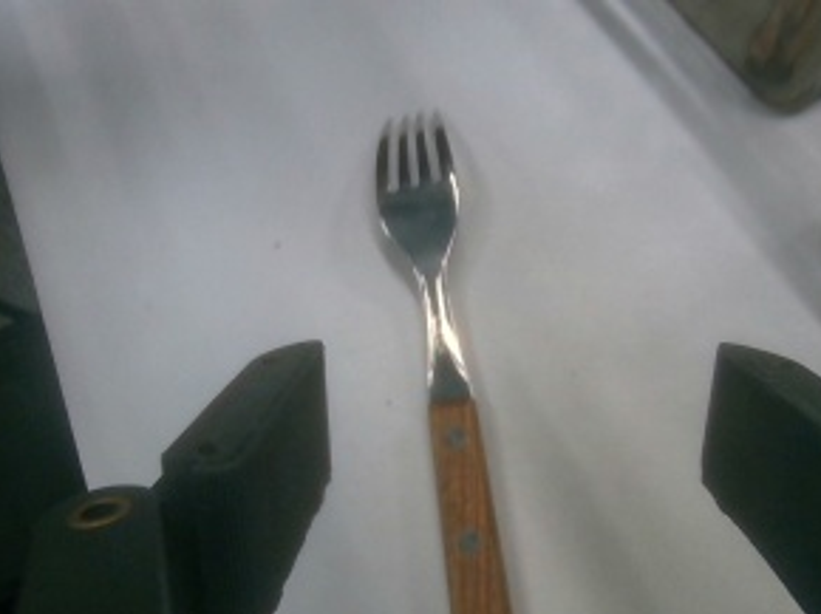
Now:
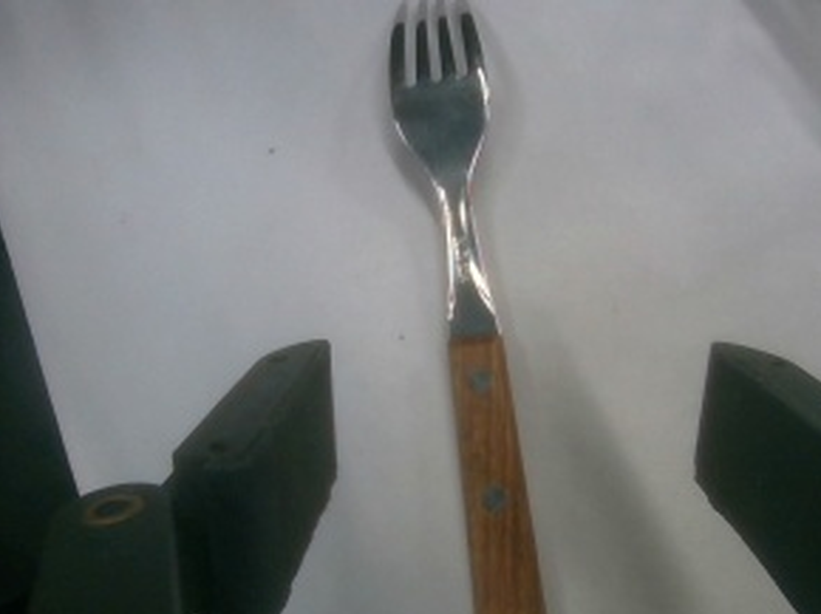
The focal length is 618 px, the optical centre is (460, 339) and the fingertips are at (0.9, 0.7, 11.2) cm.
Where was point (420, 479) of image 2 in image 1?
[405, 525]
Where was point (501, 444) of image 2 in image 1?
[475, 493]
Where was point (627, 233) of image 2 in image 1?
[581, 308]
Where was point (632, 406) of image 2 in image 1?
[592, 456]
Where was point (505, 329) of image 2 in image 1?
[477, 395]
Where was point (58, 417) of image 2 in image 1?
[84, 471]
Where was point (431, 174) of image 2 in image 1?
[412, 262]
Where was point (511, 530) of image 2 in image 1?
[484, 570]
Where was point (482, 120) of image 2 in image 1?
[454, 216]
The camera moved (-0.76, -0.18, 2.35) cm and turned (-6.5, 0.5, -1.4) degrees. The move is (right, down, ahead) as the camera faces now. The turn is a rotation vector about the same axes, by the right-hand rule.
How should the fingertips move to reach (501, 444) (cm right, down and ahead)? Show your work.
In image 1: (475, 493)
Lens distortion: small
Corrected for the turn = (475, 493) rotated by (6.5, -0.5, 1.4) degrees = (466, 421)
Disparity in x = 466 − 501 = -35 px
Pixels from centre = 466 − 460 = 6 px
Depth = (focal length × move right − pixels from centre × move ahead) ÷ disparity = (618 × (-0.76) − 6 × 2.35) ÷ (-35) = (-469.68 − 14.1) ÷ (-35) = -483.78 ÷ (-35) = 13.8 cm
Right of the camera = (x − centre x) × depth ÷ focal length = (501 − 460) × 13.8 ÷ 618 = 0.9 cm
Down from the camera = (y − centre y) × depth ÷ focal length = (444 − 339) × 13.8 ÷ 618 = 2.3 cm
Offset = (right, down, depth) − fingertips = (0.9, 2.3, 13.8) − (0.9, 0.7, 11.2) = (0.0, 1.6, 2.6) cm
Would the fingertips close on that exact spot? no
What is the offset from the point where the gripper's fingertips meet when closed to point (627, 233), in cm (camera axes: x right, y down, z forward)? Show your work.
In image 1: (581, 308)
Lens distortion: small
Corrected for the turn = (581, 308) rotated by (6.5, -0.5, 1.4) degrees = (578, 240)
Disparity in x = 578 − 627 = -49 px
Pixels from centre = 578 − 460 = 118 px
Depth = (focal length × move right − pixels from centre × move ahead) ÷ disparity = (618 × (-0.76) − 118 × 2.35) ÷ (-49) = (-469.68 − 277.3) ÷ (-49) = -746.98 ÷ (-49) = 15.2 cm
Right of the camera = (x − centre x) × depth ÷ focal length = (627 − 460) × 15.2 ÷ 618 = 4.1 cm
Down from the camera = (y − centre y) × depth ÷ focal length = (233 − 339) × 15.2 ÷ 618 = -2.6 cm
Offset = (right, down, depth) − fingertips = (4.1, -2.6, 15.2) − (0.9, 0.7, 11.2) = (3.2, -3.3, 4.0) cm
Would the fingertips close on that exact spot? no
